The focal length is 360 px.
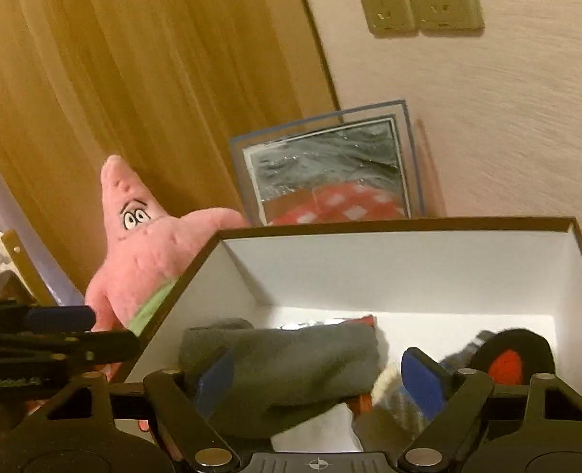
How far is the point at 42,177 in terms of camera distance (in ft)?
1.361

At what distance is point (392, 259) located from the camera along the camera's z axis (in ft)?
1.017

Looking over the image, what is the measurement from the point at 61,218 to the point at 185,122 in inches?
9.03

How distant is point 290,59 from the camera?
1.622 feet

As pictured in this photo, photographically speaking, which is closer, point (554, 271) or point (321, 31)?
point (554, 271)

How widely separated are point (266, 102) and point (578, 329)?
0.481 m

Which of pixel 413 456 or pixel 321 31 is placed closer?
pixel 413 456

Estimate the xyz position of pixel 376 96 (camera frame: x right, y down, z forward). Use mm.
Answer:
(112, -193, 454)

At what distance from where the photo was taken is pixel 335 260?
0.337 meters

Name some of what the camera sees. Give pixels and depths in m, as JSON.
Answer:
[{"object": "grey garment", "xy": [290, 362], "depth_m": 0.282}]

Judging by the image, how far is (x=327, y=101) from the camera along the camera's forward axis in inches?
21.53

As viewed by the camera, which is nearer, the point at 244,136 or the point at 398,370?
the point at 398,370

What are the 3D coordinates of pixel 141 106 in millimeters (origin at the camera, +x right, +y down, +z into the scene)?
(-206, -180, 440)

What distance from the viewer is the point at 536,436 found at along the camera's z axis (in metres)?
0.054

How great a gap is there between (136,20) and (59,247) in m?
0.340

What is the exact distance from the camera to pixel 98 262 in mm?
496

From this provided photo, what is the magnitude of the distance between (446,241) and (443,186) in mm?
170

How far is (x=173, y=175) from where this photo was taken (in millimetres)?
499
